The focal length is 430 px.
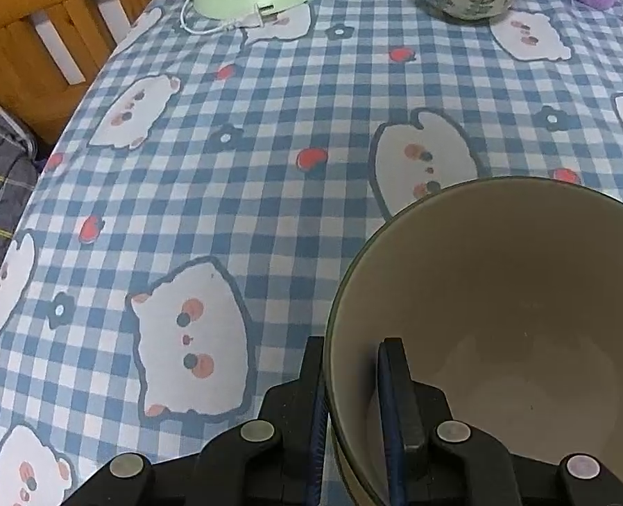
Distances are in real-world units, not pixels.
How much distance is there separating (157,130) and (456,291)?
0.979 ft

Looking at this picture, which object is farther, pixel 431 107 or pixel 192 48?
pixel 192 48

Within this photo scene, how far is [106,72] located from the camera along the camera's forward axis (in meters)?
0.41

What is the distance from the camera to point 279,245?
273 mm

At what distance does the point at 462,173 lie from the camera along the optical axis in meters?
0.28

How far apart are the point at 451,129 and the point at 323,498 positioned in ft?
0.86

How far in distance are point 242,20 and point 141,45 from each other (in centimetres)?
12.8

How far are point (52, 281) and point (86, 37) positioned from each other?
545 mm

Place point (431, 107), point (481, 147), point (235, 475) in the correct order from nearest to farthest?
point (235, 475) < point (481, 147) < point (431, 107)

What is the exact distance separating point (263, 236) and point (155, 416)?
0.14 metres

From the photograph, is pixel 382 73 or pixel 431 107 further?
pixel 382 73

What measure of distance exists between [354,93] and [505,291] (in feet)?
0.78

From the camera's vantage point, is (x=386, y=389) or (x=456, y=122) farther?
(x=456, y=122)

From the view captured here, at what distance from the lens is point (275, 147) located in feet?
1.02

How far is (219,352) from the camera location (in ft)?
0.81

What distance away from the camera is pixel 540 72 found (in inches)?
12.43

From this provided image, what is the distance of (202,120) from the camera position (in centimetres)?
34.0

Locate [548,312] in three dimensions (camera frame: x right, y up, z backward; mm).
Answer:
(87, -23, -139)

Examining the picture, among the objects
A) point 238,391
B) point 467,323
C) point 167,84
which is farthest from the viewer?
point 167,84

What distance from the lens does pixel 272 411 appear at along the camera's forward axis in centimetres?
8.5

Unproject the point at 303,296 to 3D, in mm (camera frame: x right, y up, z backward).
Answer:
(-5, -26, -254)

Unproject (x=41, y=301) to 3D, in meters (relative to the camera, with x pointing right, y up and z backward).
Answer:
(-0.209, -0.038, -0.281)

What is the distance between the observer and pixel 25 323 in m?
0.27
